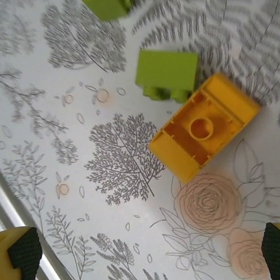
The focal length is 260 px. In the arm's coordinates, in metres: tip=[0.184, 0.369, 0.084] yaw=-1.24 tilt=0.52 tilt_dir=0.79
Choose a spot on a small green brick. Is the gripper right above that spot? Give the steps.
Small green brick: at (166, 75)
Going straight down, the gripper lands at: (179, 196)
Gap right in the picture ~ 0.000 m
Gap up in the picture ~ 0.070 m
Picture right, in the arm's axes = (cos(yaw), sin(yaw)) = (cos(-1.24), sin(-1.24)) = (0.325, -0.946)
Picture up, in the arm's axes = (-sin(yaw), cos(yaw)) = (0.946, 0.325)
Move = gap right * picture right + gap up * picture up = 0.000 * (0.325, -0.946) + 0.070 * (0.946, 0.325) = (0.066, 0.023) m
Goal = tip + move = (0.184, 0.369) + (0.066, 0.023) = (0.250, 0.392) m
Distance to move = sqrt(0.066**2 + 0.023**2) = 0.070 m
Lined up (within 0.02 m)? 0.070 >= 0.02, so no
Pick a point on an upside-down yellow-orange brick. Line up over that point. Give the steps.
Upside-down yellow-orange brick: at (203, 129)
Going straight down, the gripper lands at: (179, 196)
Gap right in the picture ~ 0.017 m
Gap up in the picture ~ 0.042 m
Picture right, in the arm's axes = (cos(yaw), sin(yaw)) = (cos(-1.24), sin(-1.24)) = (0.325, -0.946)
Picture up, in the arm's axes = (-sin(yaw), cos(yaw)) = (0.946, 0.325)
Move = gap right * picture right + gap up * picture up = 0.017 * (0.325, -0.946) + 0.042 * (0.946, 0.325) = (0.045, -0.002) m
Goal = tip + move = (0.184, 0.369) + (0.045, -0.002) = (0.229, 0.367) m
Distance to move = sqrt(0.045**2 + (-0.002)**2) = 0.045 m
Lined up to begin with (within 0.02 m)? 0.045 >= 0.02, so no
